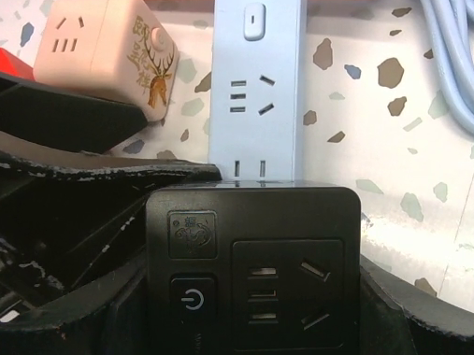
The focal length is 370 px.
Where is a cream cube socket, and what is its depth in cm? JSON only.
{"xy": [106, 49], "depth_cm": 19.1}
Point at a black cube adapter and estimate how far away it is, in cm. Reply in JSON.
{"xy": [253, 260], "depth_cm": 10.0}
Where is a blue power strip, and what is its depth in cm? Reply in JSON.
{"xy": [255, 126], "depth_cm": 17.3}
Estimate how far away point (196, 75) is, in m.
0.241
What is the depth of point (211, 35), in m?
0.245
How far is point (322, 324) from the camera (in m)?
0.101
